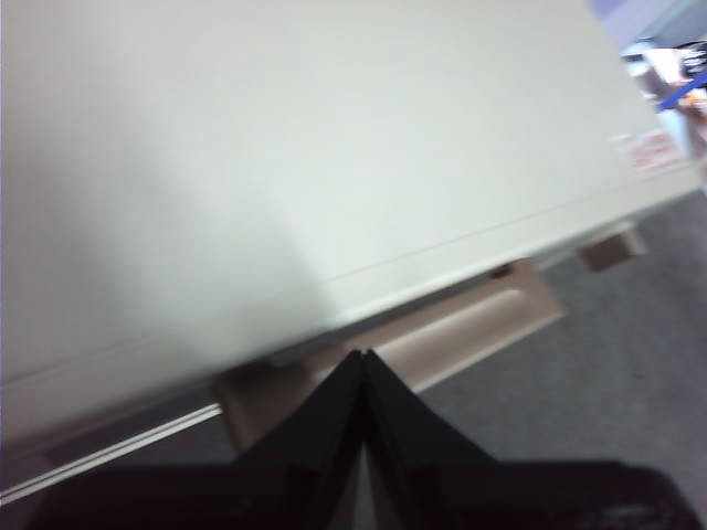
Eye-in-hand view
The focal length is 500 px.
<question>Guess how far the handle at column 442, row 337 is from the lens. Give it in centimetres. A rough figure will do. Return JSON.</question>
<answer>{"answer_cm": 17}</answer>
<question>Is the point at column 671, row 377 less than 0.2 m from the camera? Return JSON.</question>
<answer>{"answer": false}</answer>
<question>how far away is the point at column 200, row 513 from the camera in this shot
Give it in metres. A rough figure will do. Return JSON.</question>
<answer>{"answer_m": 0.05}</answer>
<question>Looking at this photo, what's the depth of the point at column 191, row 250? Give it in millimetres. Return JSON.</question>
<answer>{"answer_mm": 131}</answer>
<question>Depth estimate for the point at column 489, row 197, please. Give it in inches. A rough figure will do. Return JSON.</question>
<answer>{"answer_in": 8}</answer>
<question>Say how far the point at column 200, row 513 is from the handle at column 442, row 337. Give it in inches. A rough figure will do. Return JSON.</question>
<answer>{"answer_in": 5}</answer>
